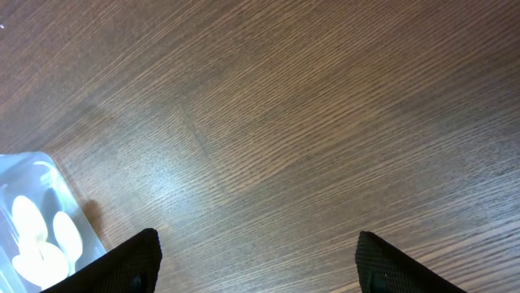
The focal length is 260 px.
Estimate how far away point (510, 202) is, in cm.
19.8
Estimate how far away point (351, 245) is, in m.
0.230
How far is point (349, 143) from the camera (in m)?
0.218
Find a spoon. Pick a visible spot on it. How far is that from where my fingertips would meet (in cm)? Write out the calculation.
Where the fingertips would meet: pixel (257, 242), depth ≈ 9.5 cm
Spoon: pixel (67, 235), depth ≈ 27.7 cm
Ahead = object depth − fingertip depth = 27.7 − 9.5 = 18.2 cm
Right of the fingertips ≈ -20.1 cm
Down from the fingertips ≈ 6.1 cm
Straight-line distance = √(ahead² + right² + down²) = √(18.2² + (-20.1)² + 6.1²) = 27.8 cm
